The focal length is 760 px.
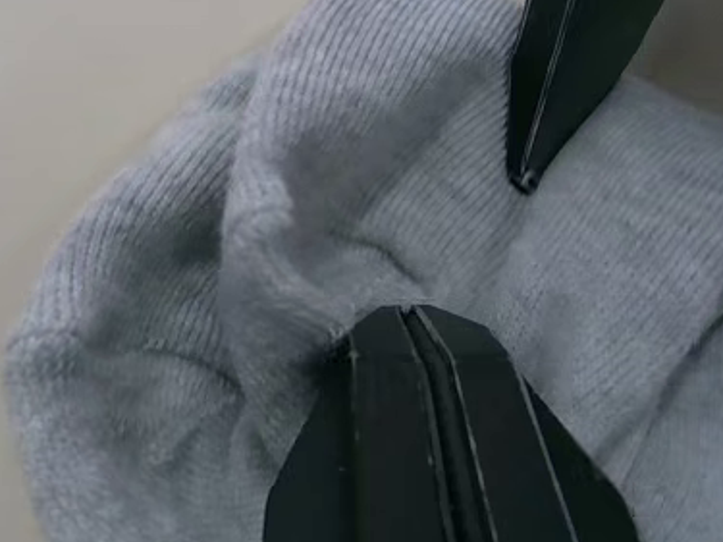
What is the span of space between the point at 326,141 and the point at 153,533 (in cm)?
5.2

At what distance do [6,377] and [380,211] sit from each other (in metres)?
0.053

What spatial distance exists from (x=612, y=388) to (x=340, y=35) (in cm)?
5.8

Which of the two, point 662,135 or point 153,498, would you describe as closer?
point 153,498

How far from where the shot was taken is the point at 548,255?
0.103 metres

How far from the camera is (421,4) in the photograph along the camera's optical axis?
0.108 meters

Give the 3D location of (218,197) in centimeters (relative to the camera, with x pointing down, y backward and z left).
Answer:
(-1.0, -9.8, 1.9)

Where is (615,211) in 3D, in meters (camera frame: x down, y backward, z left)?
(-0.008, -0.105, -0.035)

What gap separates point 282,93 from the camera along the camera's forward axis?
0.319 feet

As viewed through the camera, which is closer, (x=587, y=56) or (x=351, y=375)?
(x=351, y=375)

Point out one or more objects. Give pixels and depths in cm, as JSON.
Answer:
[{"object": "socks", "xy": [191, 367], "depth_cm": 9.4}]

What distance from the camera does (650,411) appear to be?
0.095 m

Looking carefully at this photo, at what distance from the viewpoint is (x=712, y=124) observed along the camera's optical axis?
0.377 ft

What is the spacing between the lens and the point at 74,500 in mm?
76

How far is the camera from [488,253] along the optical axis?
0.106m

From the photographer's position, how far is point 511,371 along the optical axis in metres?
0.074
